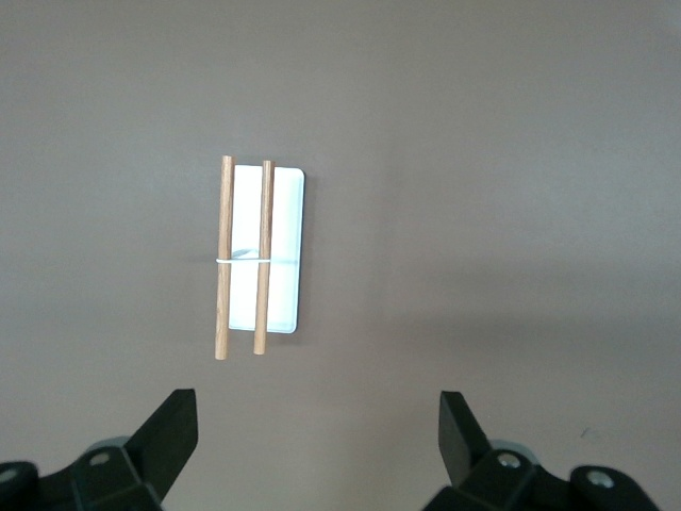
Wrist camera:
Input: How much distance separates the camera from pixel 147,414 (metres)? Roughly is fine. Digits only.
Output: 0.64
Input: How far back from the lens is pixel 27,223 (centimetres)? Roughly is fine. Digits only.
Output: 61
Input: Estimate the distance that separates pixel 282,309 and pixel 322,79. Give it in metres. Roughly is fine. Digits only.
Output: 0.33
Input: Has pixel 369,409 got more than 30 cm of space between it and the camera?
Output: yes
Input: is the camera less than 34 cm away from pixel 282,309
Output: no
